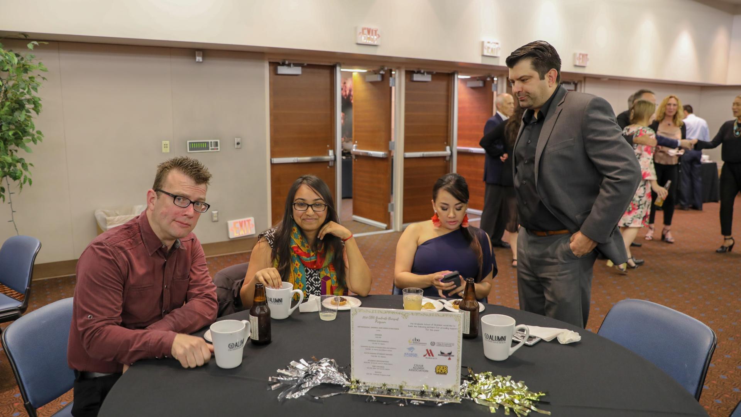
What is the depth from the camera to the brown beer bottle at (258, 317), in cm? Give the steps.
Edge pixels: (259, 282), (260, 345)
Actual size parallel to the image plane ≈ 19.8 cm
Size in the image = √((260 - 259)² + (345 - 282)²) = 63 px
Focal length ≈ 540 px
Distance from the camera = focal length · actual size / size in the image = 540 · 19.8 / 63 = 169.7 cm
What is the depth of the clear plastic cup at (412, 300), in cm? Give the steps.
Edge pixels: (412, 287), (412, 310)
Actual size parallel to the image plane ≈ 8.1 cm
Size in the image = 310 - 287 = 23 px
Distance from the camera = focal length · actual size / size in the image = 540 · 8.1 / 23 = 190.2 cm
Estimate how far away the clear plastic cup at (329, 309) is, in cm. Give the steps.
Edge pixels: (328, 295), (328, 321)
Actual size parallel to the image plane ≈ 9.6 cm
Size in the image = 321 - 295 = 26 px
Distance from the camera = focal length · actual size / size in the image = 540 · 9.6 / 26 = 199.4 cm
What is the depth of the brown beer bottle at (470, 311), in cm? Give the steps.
Edge pixels: (466, 279), (474, 338)
Actual size parallel to the image plane ≈ 19.8 cm
Size in the image = √((474 - 466)² + (338 - 279)²) = 60 px
Distance from the camera = focal length · actual size / size in the image = 540 · 19.8 / 60 = 178.2 cm
